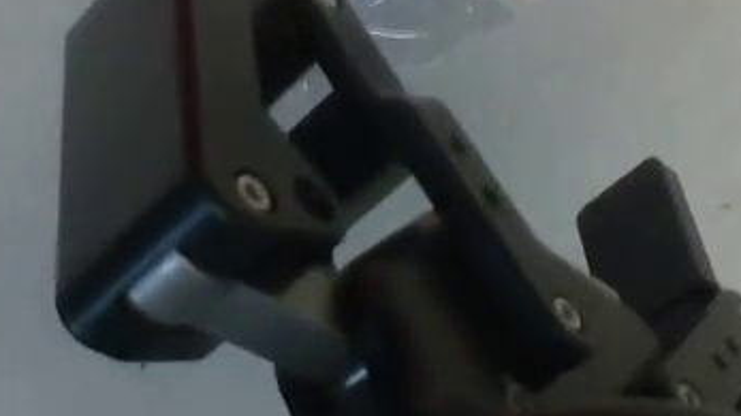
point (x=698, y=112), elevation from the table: 0.0 cm
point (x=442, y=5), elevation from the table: 5.8 cm
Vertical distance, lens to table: 31.3 cm
